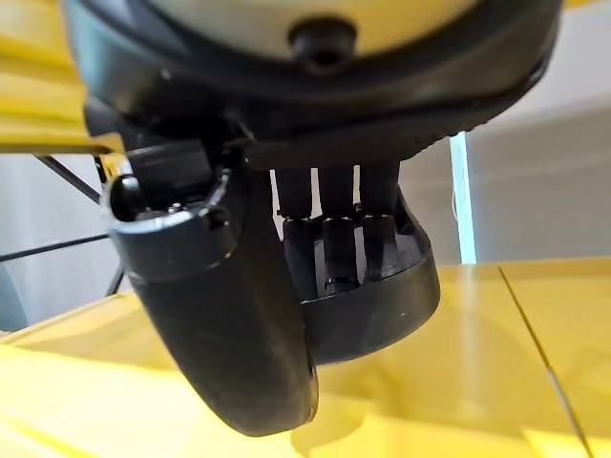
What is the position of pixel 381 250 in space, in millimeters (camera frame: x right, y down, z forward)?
(31, 5, 117)

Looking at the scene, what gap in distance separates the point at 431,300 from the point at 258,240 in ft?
0.262

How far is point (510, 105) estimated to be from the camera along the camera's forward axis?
6.2cm

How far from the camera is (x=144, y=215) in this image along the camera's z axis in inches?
2.47

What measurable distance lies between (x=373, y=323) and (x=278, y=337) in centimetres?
4.4

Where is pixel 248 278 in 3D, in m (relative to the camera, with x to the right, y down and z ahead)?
(-0.013, 0.009, 0.067)

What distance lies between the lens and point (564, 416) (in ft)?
0.557

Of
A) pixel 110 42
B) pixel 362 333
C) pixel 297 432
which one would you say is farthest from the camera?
pixel 297 432

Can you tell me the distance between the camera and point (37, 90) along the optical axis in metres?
0.193

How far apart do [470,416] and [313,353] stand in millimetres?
148

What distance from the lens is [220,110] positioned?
52 mm

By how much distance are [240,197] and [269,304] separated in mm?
28

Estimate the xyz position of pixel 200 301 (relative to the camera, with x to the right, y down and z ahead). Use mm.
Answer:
(-24, 14, 65)

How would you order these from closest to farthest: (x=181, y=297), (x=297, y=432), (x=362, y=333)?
(x=181, y=297), (x=362, y=333), (x=297, y=432)

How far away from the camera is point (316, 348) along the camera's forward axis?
0.103 meters

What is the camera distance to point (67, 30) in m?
0.050

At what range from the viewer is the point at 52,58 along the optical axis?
0.557 feet

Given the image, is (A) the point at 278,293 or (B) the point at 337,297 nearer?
(A) the point at 278,293

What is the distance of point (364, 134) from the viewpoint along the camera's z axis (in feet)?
0.190

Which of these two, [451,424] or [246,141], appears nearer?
[246,141]

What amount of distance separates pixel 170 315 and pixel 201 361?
1.5cm
